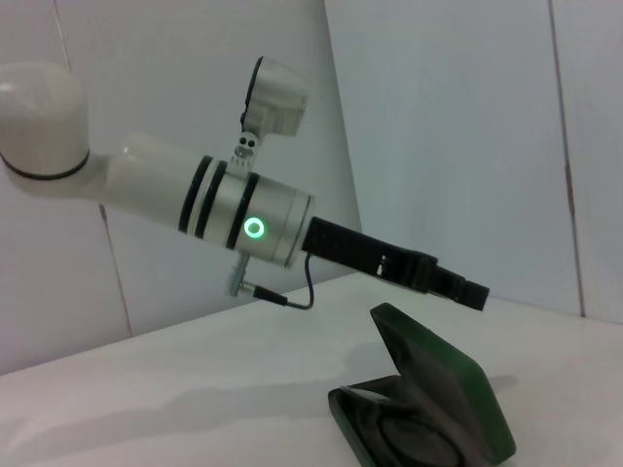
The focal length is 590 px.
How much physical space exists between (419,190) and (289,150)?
213 mm

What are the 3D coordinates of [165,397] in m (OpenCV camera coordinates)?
(-0.144, 0.154, 0.564)

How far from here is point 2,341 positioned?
2.359 feet

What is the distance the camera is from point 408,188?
0.752 m

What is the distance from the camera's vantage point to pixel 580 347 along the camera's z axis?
20.07 inches

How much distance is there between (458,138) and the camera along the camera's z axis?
0.644m

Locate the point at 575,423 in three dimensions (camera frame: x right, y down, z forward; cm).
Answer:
(17.1, 12.6, 39.6)

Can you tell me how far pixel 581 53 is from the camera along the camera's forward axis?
0.495 m

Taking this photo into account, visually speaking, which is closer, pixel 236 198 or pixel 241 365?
pixel 236 198

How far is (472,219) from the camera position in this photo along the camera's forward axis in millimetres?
661

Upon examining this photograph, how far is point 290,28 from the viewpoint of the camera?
804mm

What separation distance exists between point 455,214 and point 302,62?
1.032 ft

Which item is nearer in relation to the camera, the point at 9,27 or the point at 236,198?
the point at 236,198

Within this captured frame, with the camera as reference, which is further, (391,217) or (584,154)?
(391,217)

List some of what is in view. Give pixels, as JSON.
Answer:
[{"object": "green glasses case", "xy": [458, 403]}]

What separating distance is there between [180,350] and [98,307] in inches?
5.85

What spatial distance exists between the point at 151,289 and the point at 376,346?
35.0cm

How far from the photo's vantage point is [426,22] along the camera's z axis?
63.8cm
